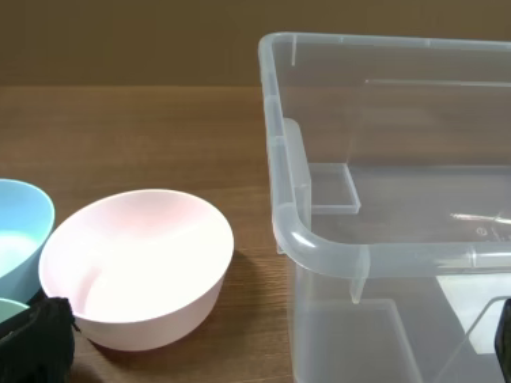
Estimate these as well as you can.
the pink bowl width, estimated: 11 cm.
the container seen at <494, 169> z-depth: 46 cm.
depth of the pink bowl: 33 cm.
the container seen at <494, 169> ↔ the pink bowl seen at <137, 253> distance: 36 cm.
